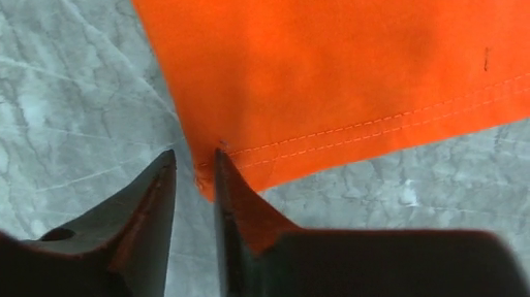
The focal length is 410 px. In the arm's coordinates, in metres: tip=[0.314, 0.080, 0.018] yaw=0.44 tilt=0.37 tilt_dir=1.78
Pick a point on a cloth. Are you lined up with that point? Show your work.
Cloth: pixel (334, 11)
Where the gripper would land: (192, 151)
Offset right in the image ~ 0.047 m
Offset up in the image ~ 0.053 m
Image right, in the arm's axes = (cos(yaw), sin(yaw)) = (cos(0.44), sin(0.44)) = (0.905, 0.426)
Image up, in the arm's axes = (-sin(yaw), cos(yaw)) = (-0.426, 0.905)
Move = offset right * image right + offset up * image up = 0.047 * (0.905, 0.426) + 0.053 * (-0.426, 0.905) = (0.020, 0.068) m
New position = tip + move = (0.314, 0.080) + (0.020, 0.068) = (0.334, 0.148) m
Length of the move = sqrt(0.020**2 + 0.068**2) = 0.071 m
Lined up (within 0.02 m)? 0.071 >= 0.02, so no
